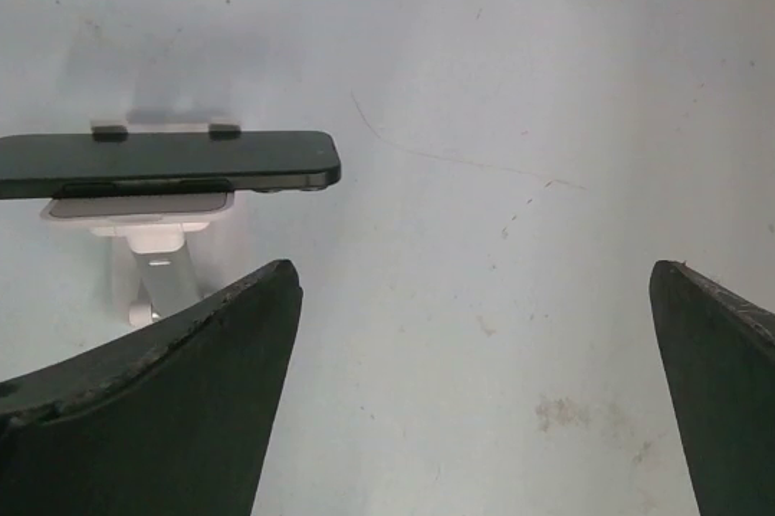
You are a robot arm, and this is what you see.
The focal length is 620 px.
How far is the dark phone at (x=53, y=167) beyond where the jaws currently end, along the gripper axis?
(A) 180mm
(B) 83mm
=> B
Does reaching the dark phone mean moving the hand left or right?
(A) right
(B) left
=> B
